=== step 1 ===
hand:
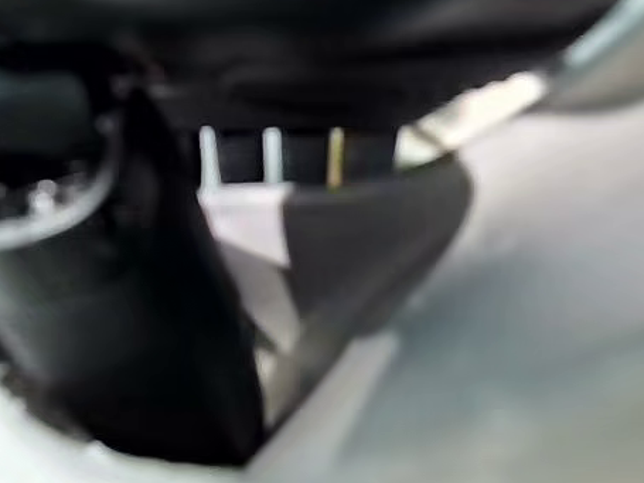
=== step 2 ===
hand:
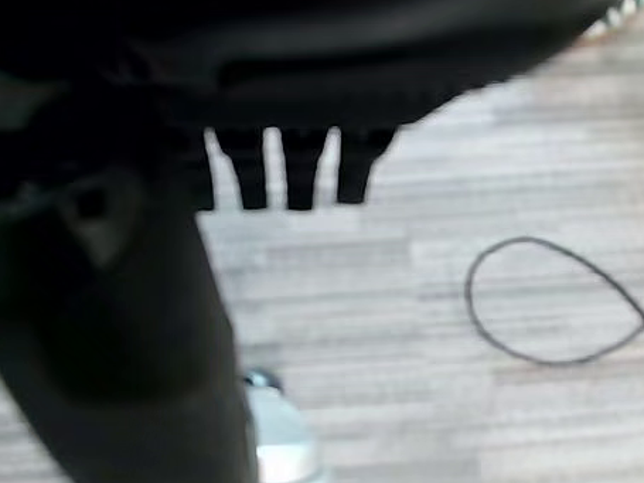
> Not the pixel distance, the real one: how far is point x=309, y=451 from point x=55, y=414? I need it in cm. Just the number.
25.4
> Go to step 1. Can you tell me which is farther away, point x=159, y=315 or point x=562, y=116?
point x=562, y=116
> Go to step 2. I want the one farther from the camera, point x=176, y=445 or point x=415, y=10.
point x=176, y=445
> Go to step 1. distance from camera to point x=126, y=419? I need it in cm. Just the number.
7.1
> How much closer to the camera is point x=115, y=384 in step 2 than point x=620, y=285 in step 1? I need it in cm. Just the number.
3.1
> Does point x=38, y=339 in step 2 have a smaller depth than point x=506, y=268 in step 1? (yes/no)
yes
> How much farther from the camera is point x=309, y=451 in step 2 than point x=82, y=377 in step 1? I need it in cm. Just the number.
23.3
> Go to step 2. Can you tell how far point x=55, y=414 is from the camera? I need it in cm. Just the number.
7.1
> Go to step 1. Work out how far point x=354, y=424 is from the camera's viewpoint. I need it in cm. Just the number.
8.2
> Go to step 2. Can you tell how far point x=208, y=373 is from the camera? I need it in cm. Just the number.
8.1
